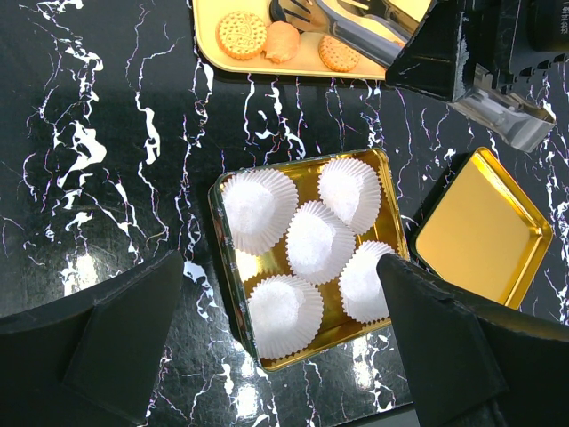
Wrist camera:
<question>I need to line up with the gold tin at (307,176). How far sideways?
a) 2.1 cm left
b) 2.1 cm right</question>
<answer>b</answer>
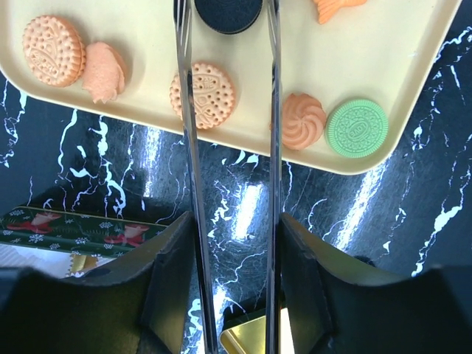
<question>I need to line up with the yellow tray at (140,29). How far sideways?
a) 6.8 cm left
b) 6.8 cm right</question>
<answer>a</answer>
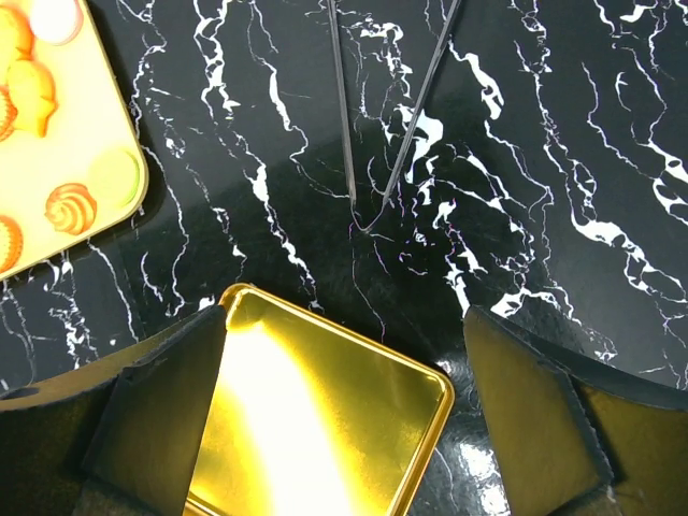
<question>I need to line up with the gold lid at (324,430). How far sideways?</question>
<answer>1.5 cm left</answer>
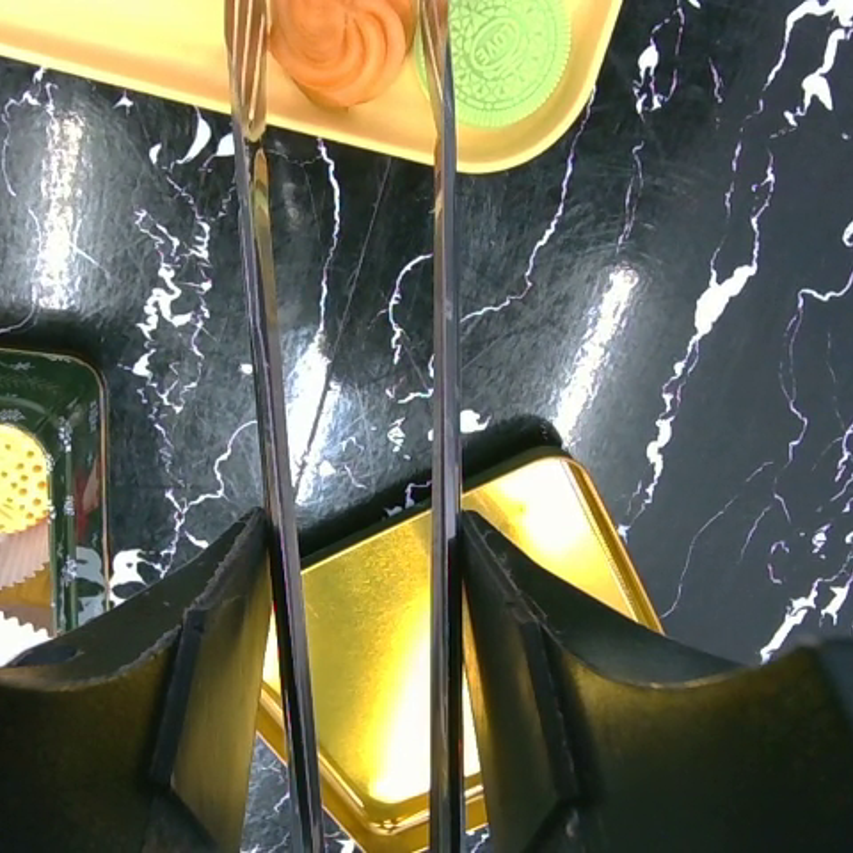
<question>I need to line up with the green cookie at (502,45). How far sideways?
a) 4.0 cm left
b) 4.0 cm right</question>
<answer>b</answer>
